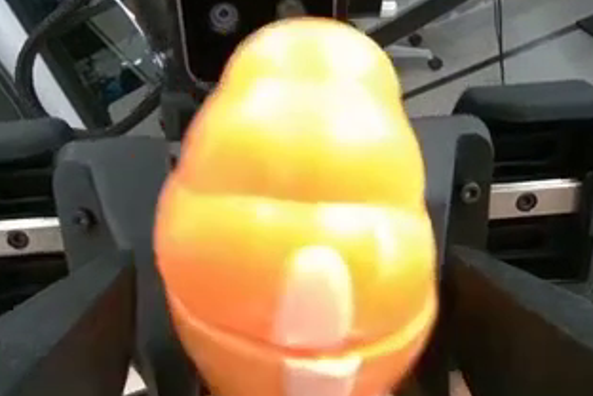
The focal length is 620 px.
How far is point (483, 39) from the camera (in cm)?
298.0
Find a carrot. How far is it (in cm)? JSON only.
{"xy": [297, 233], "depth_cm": 8.0}
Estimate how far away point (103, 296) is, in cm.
8.6
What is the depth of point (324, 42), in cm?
8.6
